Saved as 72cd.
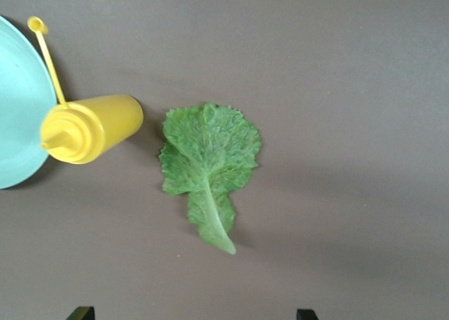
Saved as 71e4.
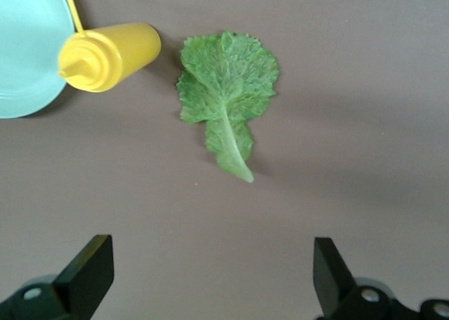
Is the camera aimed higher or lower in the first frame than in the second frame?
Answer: higher
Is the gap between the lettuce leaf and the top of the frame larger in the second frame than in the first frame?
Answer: no
